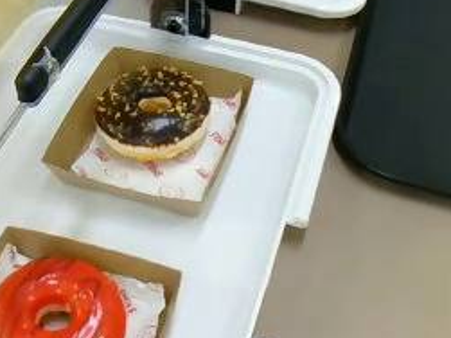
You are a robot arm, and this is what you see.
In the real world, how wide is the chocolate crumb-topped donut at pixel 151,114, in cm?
8.9 centimetres
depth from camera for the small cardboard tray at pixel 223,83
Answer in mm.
559 millimetres
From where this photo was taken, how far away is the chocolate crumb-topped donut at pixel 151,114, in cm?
51.8 centimetres
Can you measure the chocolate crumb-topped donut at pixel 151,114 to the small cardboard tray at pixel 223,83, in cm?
7.9 centimetres
